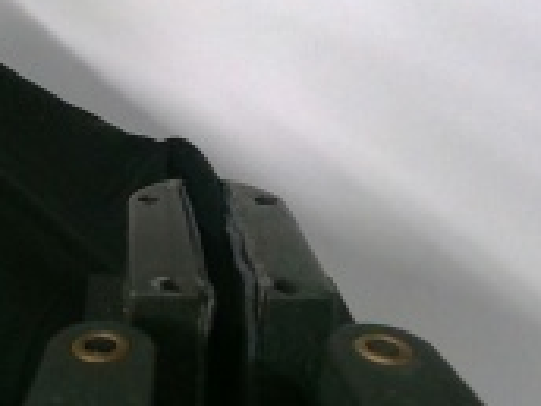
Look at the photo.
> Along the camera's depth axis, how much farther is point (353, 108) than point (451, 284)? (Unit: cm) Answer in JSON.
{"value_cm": 2.6}
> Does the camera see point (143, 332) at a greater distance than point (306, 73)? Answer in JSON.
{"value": false}
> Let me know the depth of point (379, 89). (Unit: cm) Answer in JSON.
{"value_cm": 19.4}
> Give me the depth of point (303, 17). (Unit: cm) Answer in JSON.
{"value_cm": 21.0}
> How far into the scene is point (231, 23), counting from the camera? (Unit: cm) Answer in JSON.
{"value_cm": 21.5}
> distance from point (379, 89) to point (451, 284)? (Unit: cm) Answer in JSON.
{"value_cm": 5.7}
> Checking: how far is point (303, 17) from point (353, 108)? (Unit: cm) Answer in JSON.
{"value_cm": 3.7}
